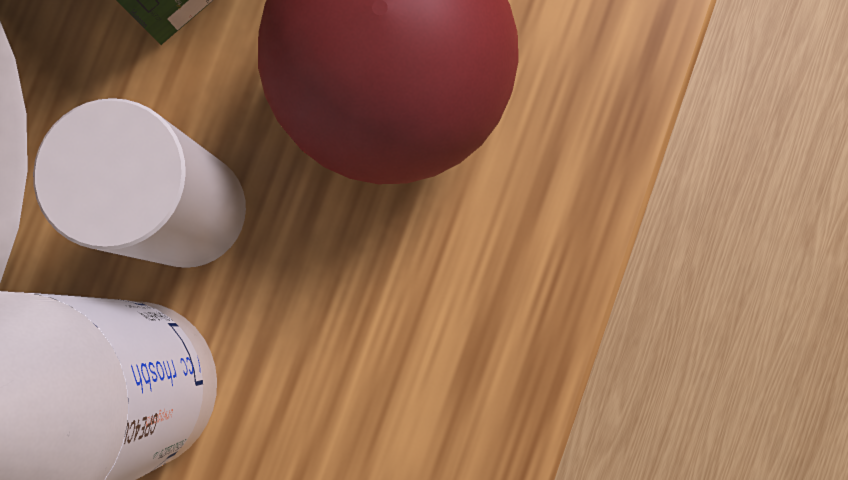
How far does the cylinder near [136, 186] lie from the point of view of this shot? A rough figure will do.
The cylinder near [136, 186] sits about 19 centimeters away.
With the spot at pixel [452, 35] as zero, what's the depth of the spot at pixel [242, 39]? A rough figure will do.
7 centimeters farther.
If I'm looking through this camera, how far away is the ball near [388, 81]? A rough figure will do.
Approximately 19 centimeters.
